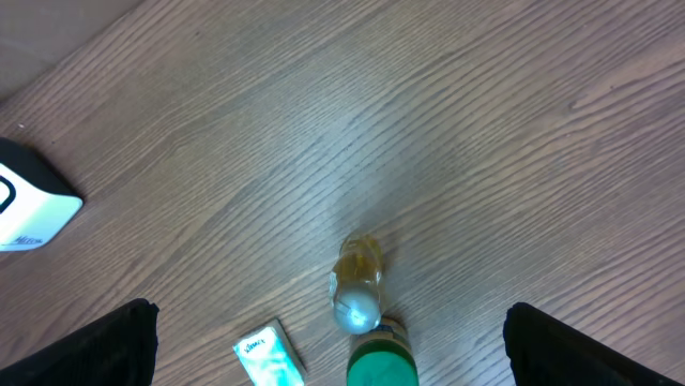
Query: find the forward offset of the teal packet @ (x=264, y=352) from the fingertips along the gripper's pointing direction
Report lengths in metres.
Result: 0.198 metres or so.
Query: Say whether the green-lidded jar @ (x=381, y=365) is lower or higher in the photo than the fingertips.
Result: In the photo, the green-lidded jar @ (x=381, y=365) appears lower than the fingertips.
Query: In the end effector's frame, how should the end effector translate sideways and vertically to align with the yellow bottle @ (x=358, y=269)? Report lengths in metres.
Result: Move the gripper 0.013 metres to the right and 0.097 metres down.
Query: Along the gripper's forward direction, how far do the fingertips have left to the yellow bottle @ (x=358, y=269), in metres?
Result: I'd say 0.150 metres.
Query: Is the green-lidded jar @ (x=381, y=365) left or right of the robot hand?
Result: Pretty sure it's right.
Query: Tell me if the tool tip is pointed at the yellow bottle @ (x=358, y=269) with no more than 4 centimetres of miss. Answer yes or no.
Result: No
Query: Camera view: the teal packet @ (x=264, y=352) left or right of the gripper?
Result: For the teal packet @ (x=264, y=352), it's left.
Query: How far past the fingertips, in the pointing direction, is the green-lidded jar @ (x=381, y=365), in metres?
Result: Estimated 0.145 metres.
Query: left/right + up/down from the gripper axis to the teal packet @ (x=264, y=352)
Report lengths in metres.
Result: To center the teal packet @ (x=264, y=352) on the tool axis, the gripper moves 0.083 metres to the left and 0.245 metres down.
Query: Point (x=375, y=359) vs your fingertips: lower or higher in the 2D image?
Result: In the 2D image, point (x=375, y=359) appears lower than the fingertips.
